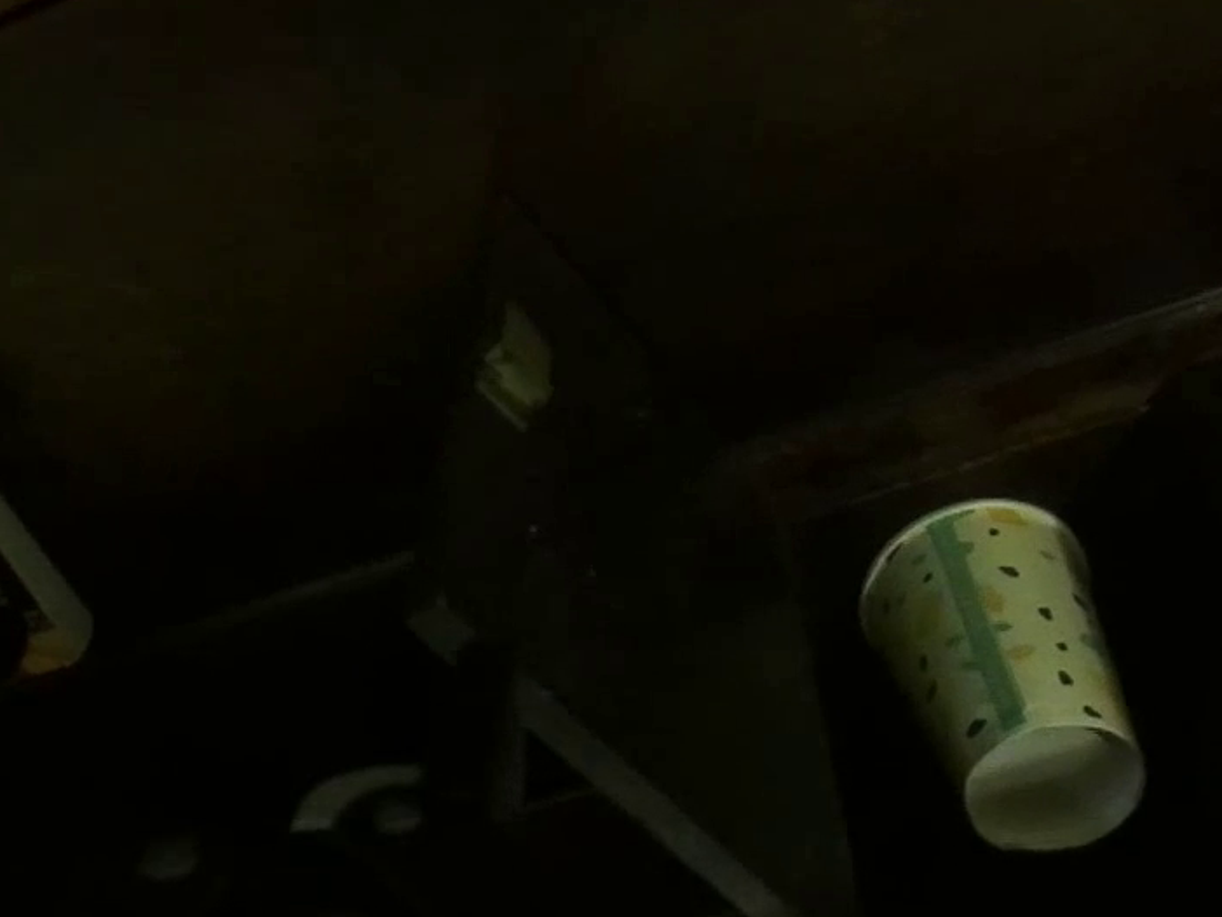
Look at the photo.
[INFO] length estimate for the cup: 5.0 inches
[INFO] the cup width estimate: 2.6 inches
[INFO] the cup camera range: 17.0 inches
